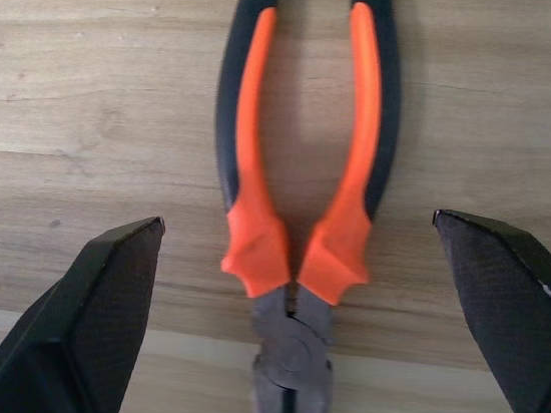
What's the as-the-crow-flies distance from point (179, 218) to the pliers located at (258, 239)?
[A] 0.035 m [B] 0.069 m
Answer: A
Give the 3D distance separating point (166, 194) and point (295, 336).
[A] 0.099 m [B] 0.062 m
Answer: B
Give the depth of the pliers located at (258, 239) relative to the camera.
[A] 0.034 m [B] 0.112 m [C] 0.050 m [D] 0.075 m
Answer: B
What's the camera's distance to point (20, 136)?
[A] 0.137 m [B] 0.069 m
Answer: A
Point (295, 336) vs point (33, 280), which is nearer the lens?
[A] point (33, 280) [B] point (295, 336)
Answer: B
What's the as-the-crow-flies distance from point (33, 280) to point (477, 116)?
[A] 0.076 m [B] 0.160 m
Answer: B
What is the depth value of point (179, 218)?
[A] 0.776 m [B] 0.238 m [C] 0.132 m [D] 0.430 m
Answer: C
